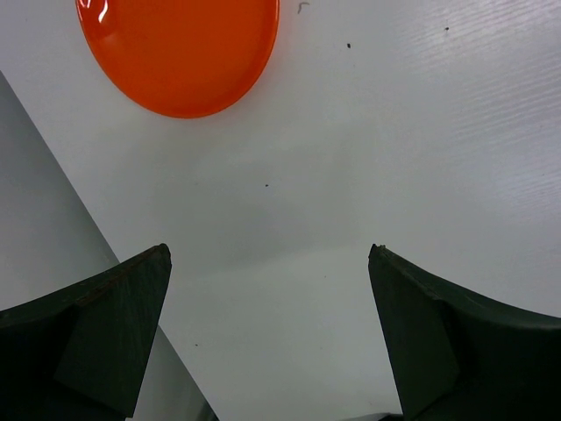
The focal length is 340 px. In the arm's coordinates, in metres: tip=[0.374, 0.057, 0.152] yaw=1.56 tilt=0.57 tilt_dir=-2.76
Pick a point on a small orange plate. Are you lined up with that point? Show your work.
Small orange plate: at (180, 44)
Going straight down, the gripper lands at: (316, 175)
Error right in the picture ≈ -0.101 m
Error up in the picture ≈ 0.099 m
Picture right, in the arm's axes = (cos(yaw), sin(yaw)) = (cos(1.56), sin(1.56)) = (0.011, 1.000)
Picture up, in the arm's axes = (-sin(yaw), cos(yaw)) = (-1.000, 0.011)
Move = error right × picture right + error up × picture up = -0.101 × (0.011, 1.000) + 0.099 × (-1.000, 0.011) = (-0.100, -0.100) m
Target = tip + move = (0.374, 0.057) + (-0.100, -0.100) = (0.274, -0.043) m
Length of the move = √((-0.100)² + (-0.100)²) = 0.141 m
Lined up (within 0.02 m)? 0.141 ≥ 0.02, so no
